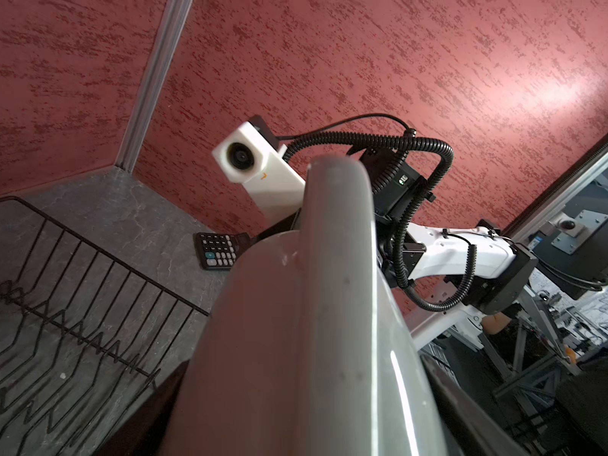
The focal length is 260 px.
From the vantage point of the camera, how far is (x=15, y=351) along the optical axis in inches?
12.68

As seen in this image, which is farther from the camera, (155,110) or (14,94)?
(155,110)

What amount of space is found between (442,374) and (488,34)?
2.476ft

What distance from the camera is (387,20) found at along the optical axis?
1.892ft

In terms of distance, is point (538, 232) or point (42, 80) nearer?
point (42, 80)

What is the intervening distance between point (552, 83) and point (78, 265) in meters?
1.052

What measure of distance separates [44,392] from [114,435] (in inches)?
15.49

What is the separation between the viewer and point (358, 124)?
2.184 feet

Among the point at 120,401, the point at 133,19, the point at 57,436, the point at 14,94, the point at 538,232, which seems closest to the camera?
the point at 57,436

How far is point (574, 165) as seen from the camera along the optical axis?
65.8cm

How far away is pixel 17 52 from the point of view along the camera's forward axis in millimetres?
367

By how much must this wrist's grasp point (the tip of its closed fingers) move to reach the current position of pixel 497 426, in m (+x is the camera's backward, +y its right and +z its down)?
(0.029, 0.050, -0.003)

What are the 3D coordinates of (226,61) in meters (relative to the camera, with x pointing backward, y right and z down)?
(-0.635, -0.193, -0.387)

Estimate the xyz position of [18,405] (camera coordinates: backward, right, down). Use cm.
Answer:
(-29.3, -32.7, 19.0)

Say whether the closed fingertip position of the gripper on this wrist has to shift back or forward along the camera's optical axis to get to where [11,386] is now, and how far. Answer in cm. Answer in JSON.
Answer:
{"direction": "forward", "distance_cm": 20.5}

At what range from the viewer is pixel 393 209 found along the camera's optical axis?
25.7cm

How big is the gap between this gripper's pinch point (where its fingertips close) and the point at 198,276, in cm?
55.1

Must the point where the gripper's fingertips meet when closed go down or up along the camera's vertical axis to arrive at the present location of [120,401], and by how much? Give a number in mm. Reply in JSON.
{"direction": "down", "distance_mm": 170}

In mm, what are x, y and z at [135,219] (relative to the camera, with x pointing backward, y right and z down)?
(-599, -395, -19)

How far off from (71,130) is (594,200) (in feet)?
4.165

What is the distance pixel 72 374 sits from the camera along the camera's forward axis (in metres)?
0.338

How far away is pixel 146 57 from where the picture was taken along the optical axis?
1.983 feet

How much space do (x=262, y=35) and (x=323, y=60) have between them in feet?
0.506

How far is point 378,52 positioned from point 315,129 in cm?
21.5

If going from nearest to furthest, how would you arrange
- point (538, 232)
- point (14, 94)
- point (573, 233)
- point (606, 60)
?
point (14, 94) < point (606, 60) < point (573, 233) < point (538, 232)

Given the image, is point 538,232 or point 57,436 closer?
point 57,436

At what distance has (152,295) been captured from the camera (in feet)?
1.604
